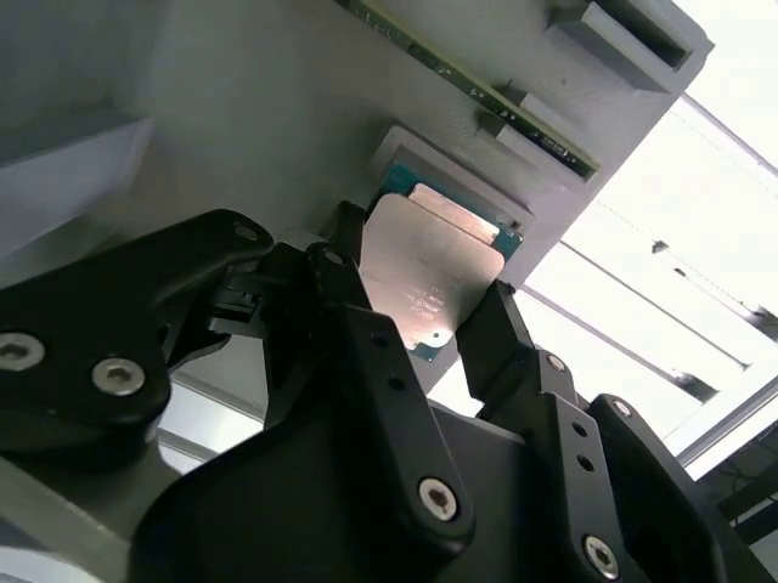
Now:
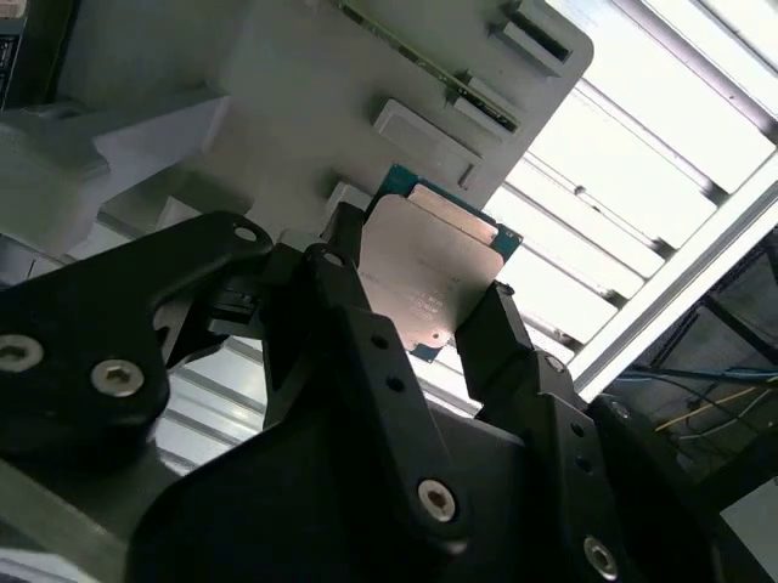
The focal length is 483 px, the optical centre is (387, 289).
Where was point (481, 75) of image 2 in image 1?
[536, 89]
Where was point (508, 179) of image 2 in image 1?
[565, 237]
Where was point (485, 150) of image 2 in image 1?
[535, 197]
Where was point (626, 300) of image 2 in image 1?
[714, 392]
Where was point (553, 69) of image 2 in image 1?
[657, 80]
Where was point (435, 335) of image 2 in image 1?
moved
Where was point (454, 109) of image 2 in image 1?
[492, 141]
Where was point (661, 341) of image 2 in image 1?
hidden
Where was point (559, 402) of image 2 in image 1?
on the gripper
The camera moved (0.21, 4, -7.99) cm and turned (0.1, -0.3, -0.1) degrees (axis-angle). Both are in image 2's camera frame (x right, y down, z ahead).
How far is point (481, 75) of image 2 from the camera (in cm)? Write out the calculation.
Same point in image 1: (536, 89)
Lens distortion: small
Corrected for the turn = (536, 89) rotated by (-0.1, 0.3, 0.1) degrees = (539, 90)
Parallax in x = 539 − 481 = 58 px
Pixels from centre = 539 − 387 = 152 px
Depth = (focal length × move right − pixels from centre × move ahead) ÷ parallax = (483 × 0.21 − 152 × (-7.99)) ÷ 58 = (101.43 − (-1214.48)) ÷ 58 = 1315.91 ÷ 58 = 22.7 cm
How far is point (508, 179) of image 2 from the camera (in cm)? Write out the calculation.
Same point in image 1: (565, 237)
Lens distortion: small
Corrected for the turn = (565, 237) rotated by (-0.1, 0.3, 0.1) degrees = (568, 238)
Parallax in x = 568 − 508 = 60 px
Pixels from centre = 568 − 387 = 181 px
Depth = (focal length × move right − pixels from centre × move ahead) ÷ parallax = (483 × 0.21 − 181 × (-7.99)) ÷ 60 = (101.43 − (-1446.19)) ÷ 60 = 1547.62 ÷ 60 = 25.8 cm
